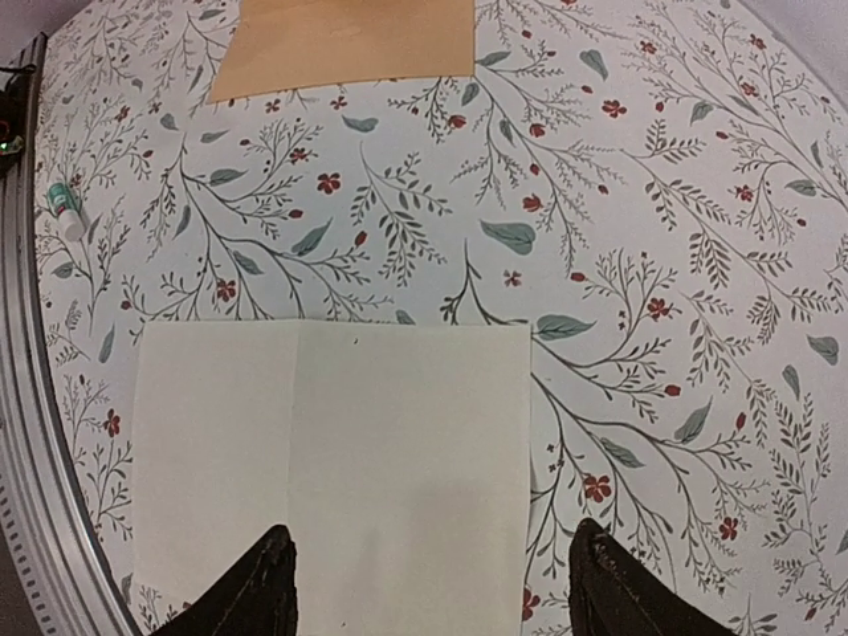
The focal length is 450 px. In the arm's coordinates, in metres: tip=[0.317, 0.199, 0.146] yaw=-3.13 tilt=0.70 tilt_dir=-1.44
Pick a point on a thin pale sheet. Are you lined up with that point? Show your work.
Thin pale sheet: pixel (387, 440)
Spot straight below the gripper: (459, 479)
Offset right in the image ~ -0.039 m
Offset up in the image ~ 0.022 m
Image right, in the arm's axes = (cos(yaw), sin(yaw)) = (cos(-3.13), sin(-3.13)) = (-1.000, -0.012)
Image up, in the arm's axes = (-sin(yaw), cos(yaw)) = (0.012, -1.000)
Move = offset right * image right + offset up * image up = -0.039 * (-1.000, -0.012) + 0.022 * (0.012, -1.000) = (0.039, -0.022) m
New position = tip + move = (0.317, 0.199) + (0.039, -0.022) = (0.356, 0.177) m
Length of the move = sqrt(0.039**2 + (-0.022)**2) = 0.045 m
Lined up (within 0.02 m)? 0.045 >= 0.02, so no
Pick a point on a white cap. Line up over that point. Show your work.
White cap: pixel (72, 225)
Spot straight below the gripper: (459, 479)
Offset right in the image ~ -0.307 m
Offset up in the image ~ 0.179 m
Image right, in the arm's axes = (cos(yaw), sin(yaw)) = (cos(-3.13), sin(-3.13)) = (-1.000, -0.012)
Image up, in the arm's axes = (-sin(yaw), cos(yaw)) = (0.012, -1.000)
Move = offset right * image right + offset up * image up = -0.307 * (-1.000, -0.012) + 0.179 * (0.012, -1.000) = (0.309, -0.175) m
New position = tip + move = (0.317, 0.199) + (0.309, -0.175) = (0.626, 0.024) m
Length of the move = sqrt(0.309**2 + (-0.175)**2) = 0.355 m
Lined up already (within 0.02 m)? 0.355 >= 0.02, so no
